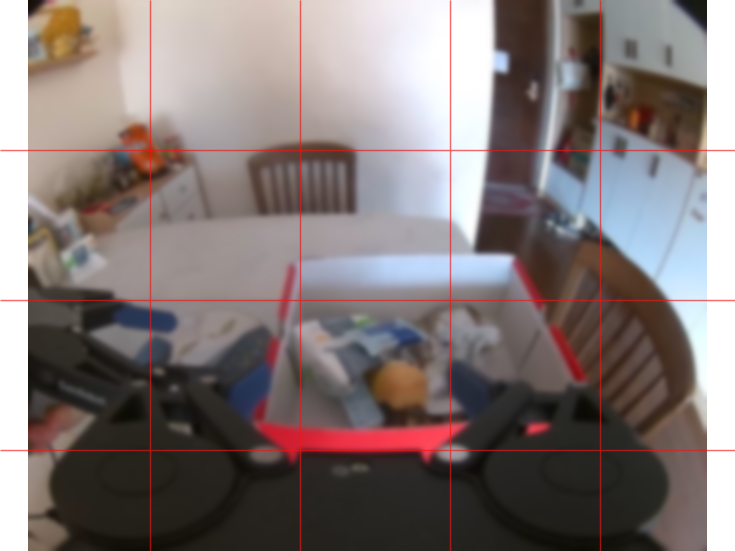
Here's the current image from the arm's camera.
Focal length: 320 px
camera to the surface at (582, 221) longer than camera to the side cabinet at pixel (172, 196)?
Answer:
yes
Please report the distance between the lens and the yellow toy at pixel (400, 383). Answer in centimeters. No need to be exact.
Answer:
28 cm
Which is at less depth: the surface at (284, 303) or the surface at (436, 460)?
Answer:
the surface at (436, 460)
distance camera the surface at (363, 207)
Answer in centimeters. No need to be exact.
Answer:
135 cm
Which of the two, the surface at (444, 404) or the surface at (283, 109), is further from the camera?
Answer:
the surface at (283, 109)
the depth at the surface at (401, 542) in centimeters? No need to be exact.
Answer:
4 cm
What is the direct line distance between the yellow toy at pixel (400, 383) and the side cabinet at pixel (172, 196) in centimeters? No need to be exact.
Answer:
120 cm
